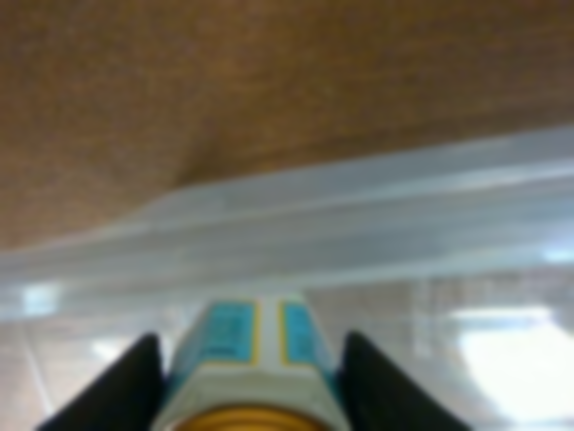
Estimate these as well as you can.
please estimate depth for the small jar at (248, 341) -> 0.078 m
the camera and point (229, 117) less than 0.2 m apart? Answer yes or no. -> Yes
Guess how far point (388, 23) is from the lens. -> 0.120 m
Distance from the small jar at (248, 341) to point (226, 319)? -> 0.009 m
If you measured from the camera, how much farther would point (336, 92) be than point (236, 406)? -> 0.061 m
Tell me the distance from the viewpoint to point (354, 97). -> 0.126 m
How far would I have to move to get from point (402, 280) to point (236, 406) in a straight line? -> 0.091 m
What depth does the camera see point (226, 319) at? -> 0.085 m
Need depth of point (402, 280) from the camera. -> 0.141 m
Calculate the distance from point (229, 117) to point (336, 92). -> 0.036 m
